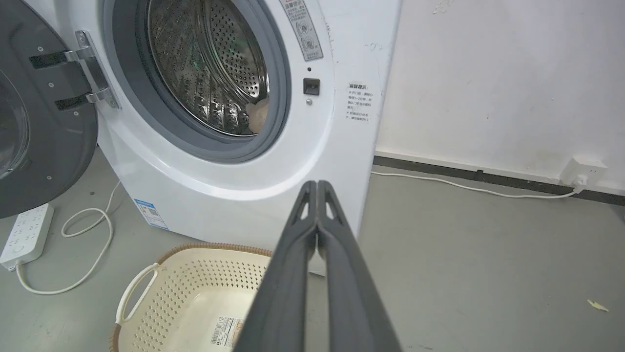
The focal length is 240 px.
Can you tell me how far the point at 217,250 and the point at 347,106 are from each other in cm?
40.7

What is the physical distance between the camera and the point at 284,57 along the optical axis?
320mm

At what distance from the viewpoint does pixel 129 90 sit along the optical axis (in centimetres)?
43.4

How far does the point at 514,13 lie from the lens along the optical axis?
57.9 cm

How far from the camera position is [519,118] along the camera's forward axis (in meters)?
0.718

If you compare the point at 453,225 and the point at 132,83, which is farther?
the point at 453,225

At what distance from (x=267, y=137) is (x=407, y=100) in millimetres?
589

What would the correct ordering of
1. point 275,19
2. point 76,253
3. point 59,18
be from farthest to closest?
point 76,253
point 59,18
point 275,19

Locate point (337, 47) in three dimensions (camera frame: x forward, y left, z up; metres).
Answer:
(0.271, -0.032, 0.143)

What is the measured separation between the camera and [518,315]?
52.6 centimetres

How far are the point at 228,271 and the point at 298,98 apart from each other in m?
0.429

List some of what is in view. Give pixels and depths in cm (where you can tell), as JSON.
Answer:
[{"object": "white power strip", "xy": [27, 229]}, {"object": "socket", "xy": [583, 171]}, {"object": "looped cord", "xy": [85, 226]}, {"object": "wall", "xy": [488, 73], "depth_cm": 67.7}, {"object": "white cable", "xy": [461, 186]}]

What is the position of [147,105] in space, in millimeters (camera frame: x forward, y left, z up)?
(457, 311, 129)

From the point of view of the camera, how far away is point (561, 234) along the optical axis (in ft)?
2.250

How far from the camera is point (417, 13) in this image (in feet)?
2.118

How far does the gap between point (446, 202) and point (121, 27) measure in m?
0.952

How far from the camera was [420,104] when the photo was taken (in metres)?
0.787

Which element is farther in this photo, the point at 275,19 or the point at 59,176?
the point at 59,176
